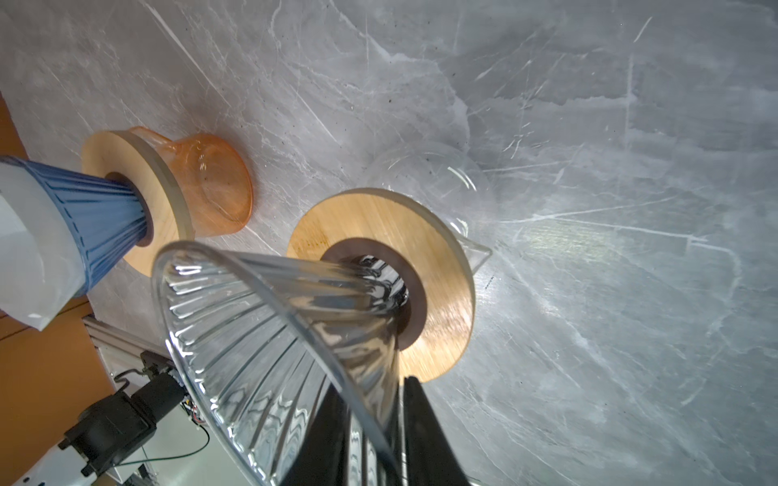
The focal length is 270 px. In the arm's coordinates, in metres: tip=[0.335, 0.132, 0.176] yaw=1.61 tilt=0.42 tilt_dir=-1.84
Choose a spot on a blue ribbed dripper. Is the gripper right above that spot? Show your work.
Blue ribbed dripper: pixel (105, 219)
Spot straight below the gripper: (409, 321)
Offset right in the picture ≈ -0.218 m
Offset up in the picture ≈ 0.025 m
Picture right, in the arm's axes = (cos(yaw), sin(yaw)) = (cos(1.61), sin(1.61)) = (-0.039, 0.999)
Picture up, in the arm's axes = (-sin(yaw), cos(yaw)) = (-0.999, -0.039)
Move = offset right × picture right + offset up × picture up = -0.218 × (-0.039, 0.999) + 0.025 × (-0.999, -0.039) = (-0.016, -0.219) m
New position = tip + move = (0.335, 0.132) + (-0.016, -0.219) = (0.319, -0.087) m
Length of the move = √((-0.016)² + (-0.219)²) = 0.220 m
Lined up (within 0.02 m)? 0.220 ≥ 0.02, so no
